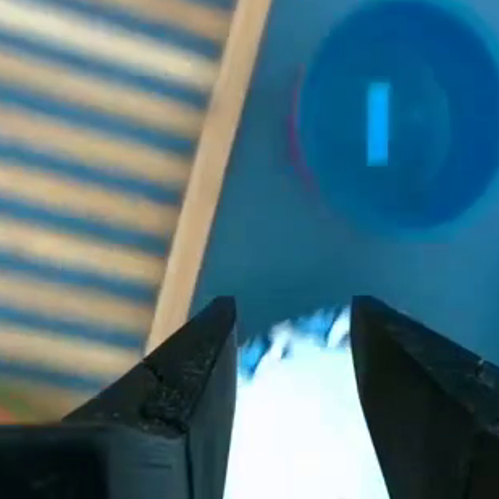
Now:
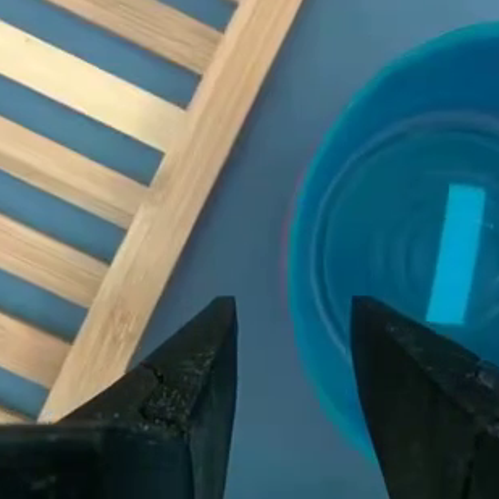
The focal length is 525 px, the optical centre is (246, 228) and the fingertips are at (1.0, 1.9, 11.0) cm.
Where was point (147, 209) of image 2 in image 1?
[208, 127]
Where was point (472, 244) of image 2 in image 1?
[385, 118]
